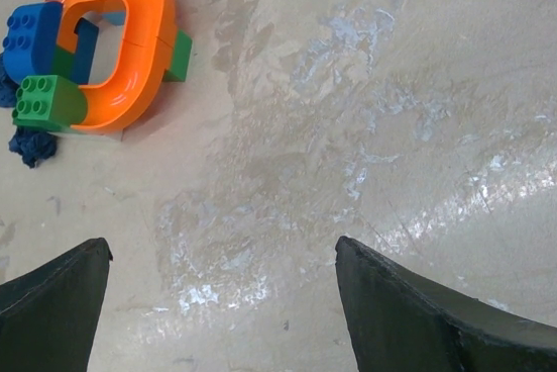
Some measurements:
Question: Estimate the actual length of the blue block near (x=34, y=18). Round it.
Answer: Around 2 inches

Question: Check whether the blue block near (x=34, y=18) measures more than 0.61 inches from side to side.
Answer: Yep

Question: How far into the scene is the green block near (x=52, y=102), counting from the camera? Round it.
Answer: Around 12 inches

